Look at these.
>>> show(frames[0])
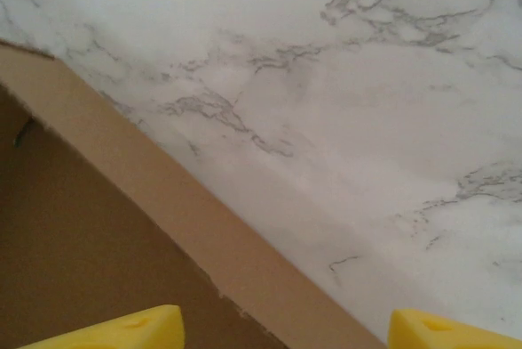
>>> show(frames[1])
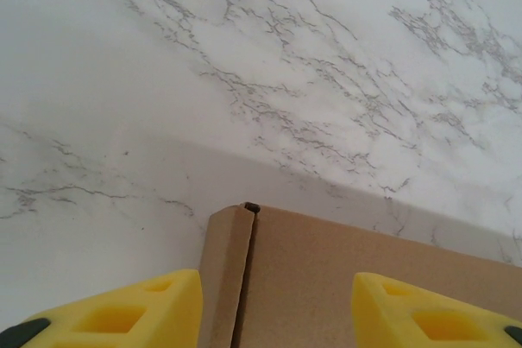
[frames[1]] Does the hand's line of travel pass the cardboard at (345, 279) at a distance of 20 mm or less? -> no
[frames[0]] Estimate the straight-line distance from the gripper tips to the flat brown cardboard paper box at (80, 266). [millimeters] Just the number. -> 133
